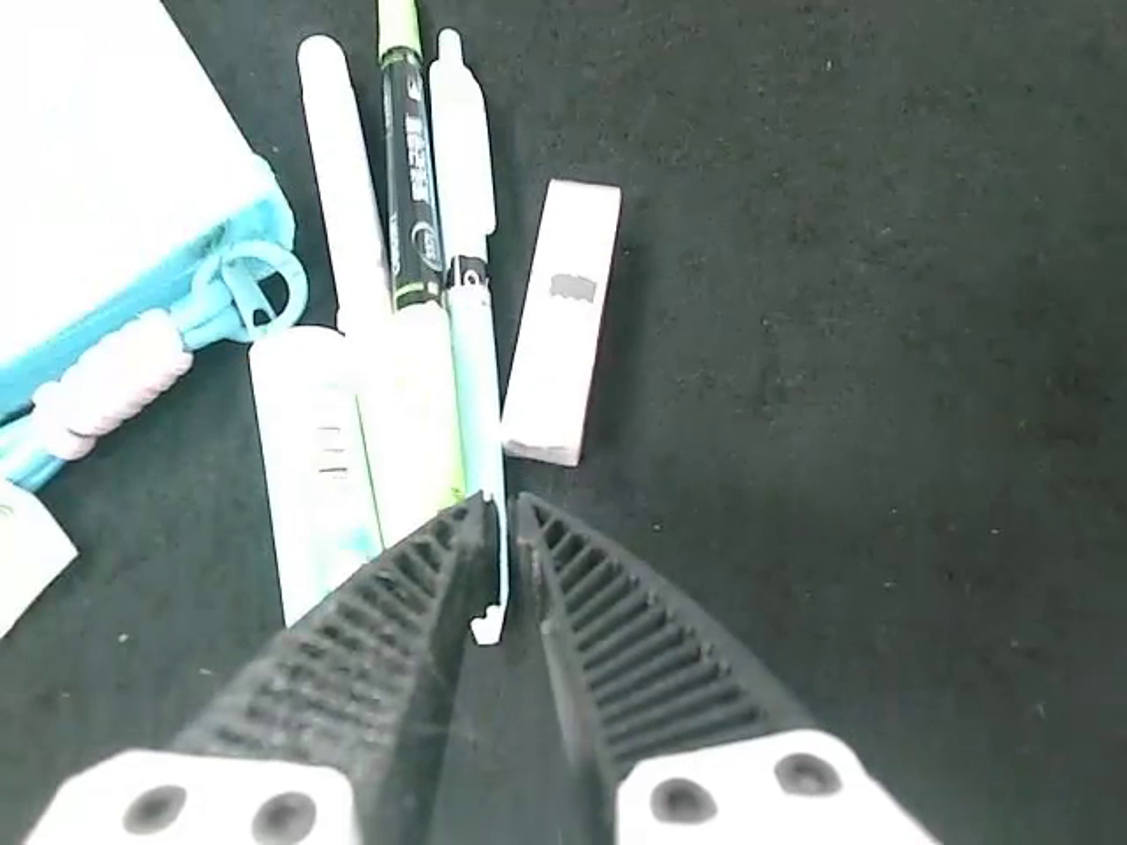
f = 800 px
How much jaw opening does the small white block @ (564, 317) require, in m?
0.016 m
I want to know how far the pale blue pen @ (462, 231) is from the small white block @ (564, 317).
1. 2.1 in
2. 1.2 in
2. 1.2 in
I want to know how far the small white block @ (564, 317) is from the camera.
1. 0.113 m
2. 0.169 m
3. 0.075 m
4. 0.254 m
2. 0.169 m
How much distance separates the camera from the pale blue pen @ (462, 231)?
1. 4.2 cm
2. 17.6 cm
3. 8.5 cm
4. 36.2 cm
2. 17.6 cm
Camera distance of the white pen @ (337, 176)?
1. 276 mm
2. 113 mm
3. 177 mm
3. 177 mm
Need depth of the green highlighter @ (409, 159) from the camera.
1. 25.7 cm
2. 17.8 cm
2. 17.8 cm
